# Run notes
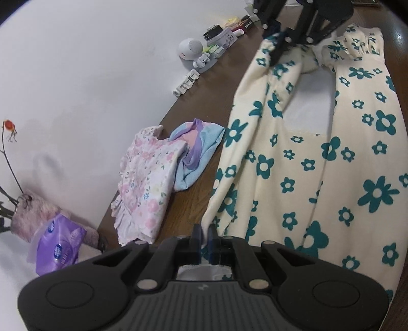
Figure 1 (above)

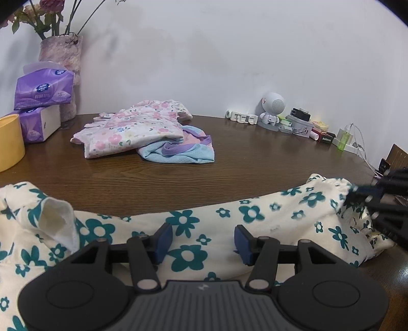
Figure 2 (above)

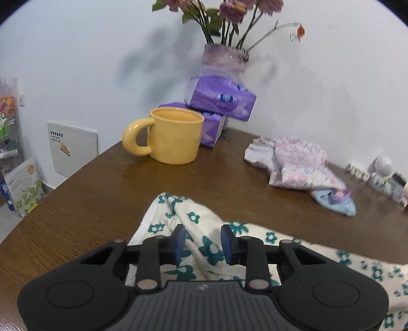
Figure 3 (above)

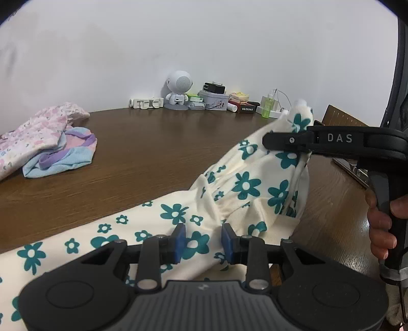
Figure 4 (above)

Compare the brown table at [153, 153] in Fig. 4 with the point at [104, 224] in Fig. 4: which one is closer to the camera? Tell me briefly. The point at [104, 224] in Fig. 4 is nearer the lens.
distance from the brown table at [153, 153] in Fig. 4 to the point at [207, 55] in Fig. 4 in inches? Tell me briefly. Straight line: 20.2 in.
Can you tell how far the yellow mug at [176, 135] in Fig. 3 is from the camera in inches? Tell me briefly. Approximately 11.4 in.
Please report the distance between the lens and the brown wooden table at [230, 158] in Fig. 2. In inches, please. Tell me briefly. It's 13.5 in away.
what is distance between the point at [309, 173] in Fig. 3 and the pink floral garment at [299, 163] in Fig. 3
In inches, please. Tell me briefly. Straight line: 1.6 in.
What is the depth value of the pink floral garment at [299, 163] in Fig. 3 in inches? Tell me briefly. Somewhere near 13.7 in.
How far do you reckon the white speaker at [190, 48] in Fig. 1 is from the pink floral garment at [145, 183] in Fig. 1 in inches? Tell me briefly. Somewhere around 19.3 in.
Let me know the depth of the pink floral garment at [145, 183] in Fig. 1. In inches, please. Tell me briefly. Depth: 10.9 in.
